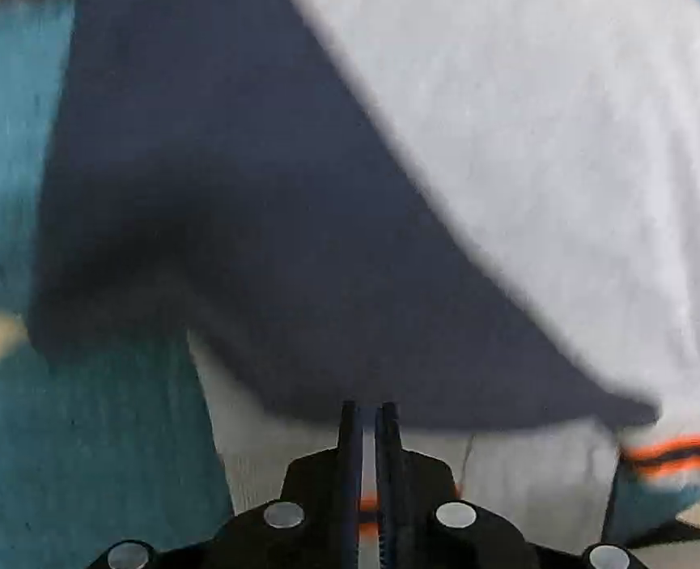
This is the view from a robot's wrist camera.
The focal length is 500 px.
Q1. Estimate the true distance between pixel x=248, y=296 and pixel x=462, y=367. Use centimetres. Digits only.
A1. 7.6

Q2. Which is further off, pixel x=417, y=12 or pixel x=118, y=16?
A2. pixel x=417, y=12

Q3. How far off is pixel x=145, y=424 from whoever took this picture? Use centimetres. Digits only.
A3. 13.7

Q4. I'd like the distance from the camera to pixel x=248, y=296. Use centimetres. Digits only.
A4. 14.9

